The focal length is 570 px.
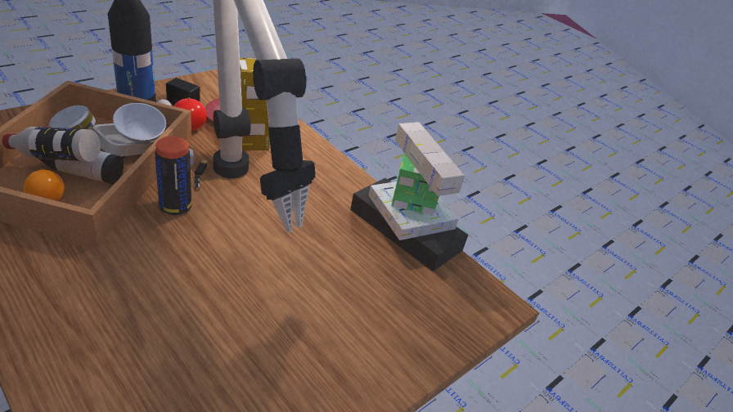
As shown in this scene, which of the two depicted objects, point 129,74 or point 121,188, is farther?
point 129,74

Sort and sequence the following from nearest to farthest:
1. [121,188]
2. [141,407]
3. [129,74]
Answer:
[141,407] → [121,188] → [129,74]

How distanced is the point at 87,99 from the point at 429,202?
836 millimetres

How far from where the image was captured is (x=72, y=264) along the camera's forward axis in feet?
3.277

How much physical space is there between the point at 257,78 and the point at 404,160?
0.369 m

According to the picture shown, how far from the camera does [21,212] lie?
1.025m

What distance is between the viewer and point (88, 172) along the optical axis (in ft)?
3.753

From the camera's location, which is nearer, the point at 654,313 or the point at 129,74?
the point at 129,74

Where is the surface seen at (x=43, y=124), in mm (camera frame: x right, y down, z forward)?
(-711, -179, 1260)

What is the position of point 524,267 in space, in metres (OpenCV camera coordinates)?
(0.693, 0.271, 2.504)

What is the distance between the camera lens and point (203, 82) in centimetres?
157.0

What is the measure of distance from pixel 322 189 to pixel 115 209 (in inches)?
16.94

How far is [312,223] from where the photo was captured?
1.187 metres

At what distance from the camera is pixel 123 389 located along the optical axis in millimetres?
833

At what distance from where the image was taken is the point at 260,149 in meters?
1.360

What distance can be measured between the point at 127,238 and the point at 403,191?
0.531 m

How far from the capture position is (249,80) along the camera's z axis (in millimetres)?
1240

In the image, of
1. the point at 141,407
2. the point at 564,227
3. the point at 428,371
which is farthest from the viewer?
the point at 564,227

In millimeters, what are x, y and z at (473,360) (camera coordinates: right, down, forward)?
(183, 265, 978)

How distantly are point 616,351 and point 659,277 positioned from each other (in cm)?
58.8

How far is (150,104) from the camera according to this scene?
1.305 m

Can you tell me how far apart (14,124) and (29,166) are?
0.290ft
